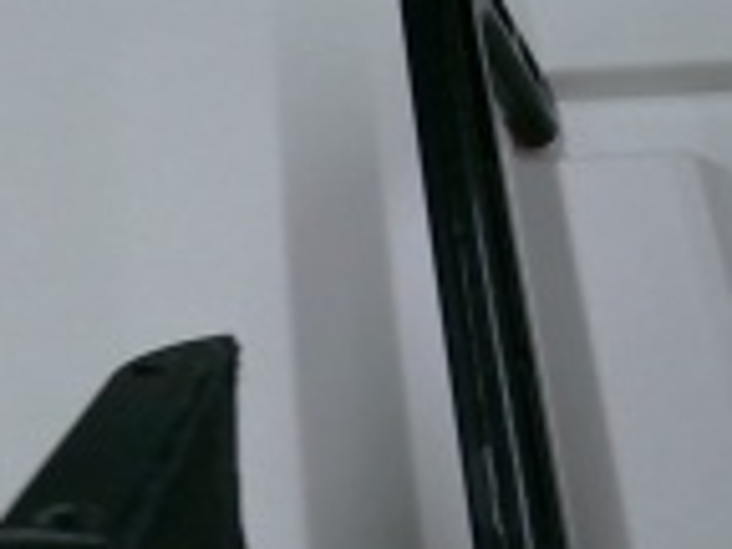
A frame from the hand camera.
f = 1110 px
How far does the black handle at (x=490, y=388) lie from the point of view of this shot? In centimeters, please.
12.0 centimeters

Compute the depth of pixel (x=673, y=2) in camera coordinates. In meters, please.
0.183 meters

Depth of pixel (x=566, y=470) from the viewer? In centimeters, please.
14.5 centimeters

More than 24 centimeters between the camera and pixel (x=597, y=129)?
no

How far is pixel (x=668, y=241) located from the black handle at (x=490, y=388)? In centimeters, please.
5.7 centimeters

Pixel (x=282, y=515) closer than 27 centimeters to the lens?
yes

